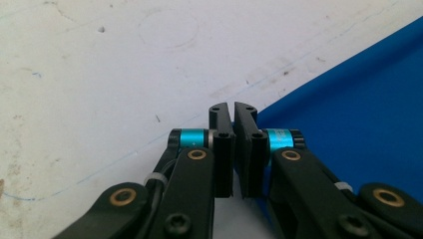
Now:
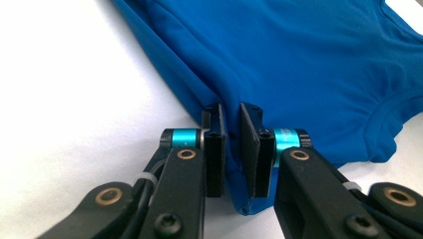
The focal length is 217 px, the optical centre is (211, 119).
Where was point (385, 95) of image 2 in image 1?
out of view
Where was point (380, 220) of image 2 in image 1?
on the gripper
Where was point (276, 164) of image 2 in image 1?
on the gripper
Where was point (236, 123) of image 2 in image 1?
moved
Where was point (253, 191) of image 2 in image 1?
on the gripper
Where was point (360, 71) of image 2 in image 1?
out of view
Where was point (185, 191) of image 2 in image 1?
on the gripper
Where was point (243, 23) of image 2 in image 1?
out of view
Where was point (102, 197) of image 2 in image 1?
on the gripper
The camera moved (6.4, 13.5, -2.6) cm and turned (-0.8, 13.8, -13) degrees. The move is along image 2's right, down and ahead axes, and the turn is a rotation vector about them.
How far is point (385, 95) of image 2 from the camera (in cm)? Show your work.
In image 1: out of view, so can't triangulate
Estimated depth ≈ 19.6 cm
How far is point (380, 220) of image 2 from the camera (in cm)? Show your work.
In image 1: it moves with the camera, so can't triangulate
Estimated depth ≈ 5.2 cm
